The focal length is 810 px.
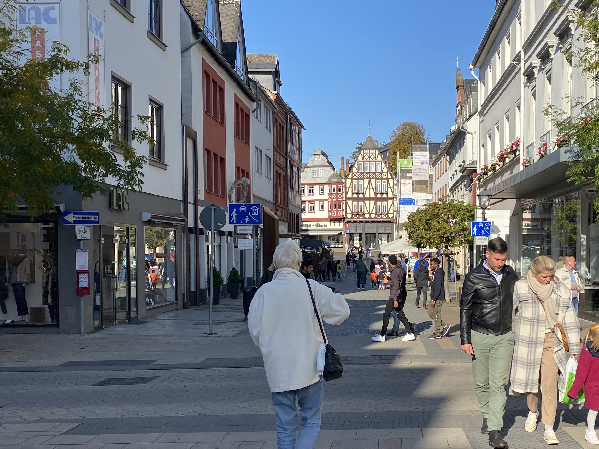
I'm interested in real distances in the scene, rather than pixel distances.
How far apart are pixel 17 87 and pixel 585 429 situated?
1114cm

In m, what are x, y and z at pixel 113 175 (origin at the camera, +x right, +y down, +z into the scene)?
(-3.52, -0.91, 15.92)

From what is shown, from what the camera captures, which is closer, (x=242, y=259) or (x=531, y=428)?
(x=531, y=428)

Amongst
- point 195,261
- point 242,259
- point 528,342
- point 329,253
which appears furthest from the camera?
point 329,253

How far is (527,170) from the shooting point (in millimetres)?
21845

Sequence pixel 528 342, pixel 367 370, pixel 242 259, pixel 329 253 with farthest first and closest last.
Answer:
pixel 329 253
pixel 242 259
pixel 367 370
pixel 528 342

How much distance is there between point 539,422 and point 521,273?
22.0 meters

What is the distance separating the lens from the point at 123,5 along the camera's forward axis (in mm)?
22286

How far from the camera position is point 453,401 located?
952 centimetres

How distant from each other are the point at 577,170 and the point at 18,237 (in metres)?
12.6

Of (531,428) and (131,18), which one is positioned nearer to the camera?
(531,428)

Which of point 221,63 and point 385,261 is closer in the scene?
point 221,63

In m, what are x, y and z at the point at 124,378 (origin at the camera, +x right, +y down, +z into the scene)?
(-2.69, 2.39, 12.68)

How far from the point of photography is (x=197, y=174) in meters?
30.6

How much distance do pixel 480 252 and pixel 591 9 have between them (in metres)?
17.5

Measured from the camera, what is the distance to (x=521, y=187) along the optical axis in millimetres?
25607

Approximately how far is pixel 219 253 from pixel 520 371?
29235 millimetres

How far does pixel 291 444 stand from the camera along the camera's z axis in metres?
5.56

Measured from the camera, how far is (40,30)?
17035mm

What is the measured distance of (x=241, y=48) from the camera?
4157 cm

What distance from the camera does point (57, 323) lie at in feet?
63.1

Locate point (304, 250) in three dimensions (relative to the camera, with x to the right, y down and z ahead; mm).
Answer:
(380, 1744, 53180)

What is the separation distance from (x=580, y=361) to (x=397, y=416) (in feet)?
7.55
